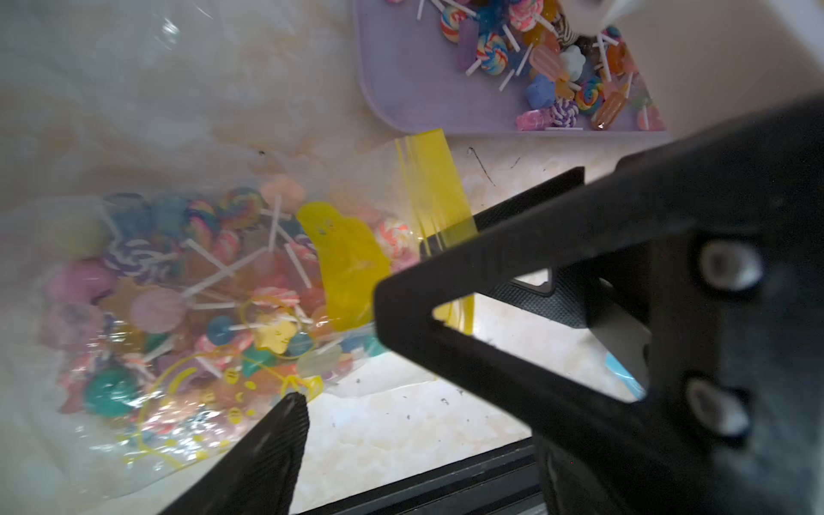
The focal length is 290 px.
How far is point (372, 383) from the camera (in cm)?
21.0
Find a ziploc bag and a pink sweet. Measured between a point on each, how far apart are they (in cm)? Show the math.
Ziploc bag: pixel (187, 303), depth ≈ 15.4 cm
Pink sweet: pixel (81, 281), depth ≈ 14.5 cm
Offset across the image ≈ 4.8 cm
Depth offset = 15.4 - 14.5 = 0.9 cm
Total distance = sqrt(offset across the image^2 + depth offset^2) = sqrt(4.8^2 + 0.9^2) = 4.9 cm
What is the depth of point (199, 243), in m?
0.16
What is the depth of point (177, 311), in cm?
15.2
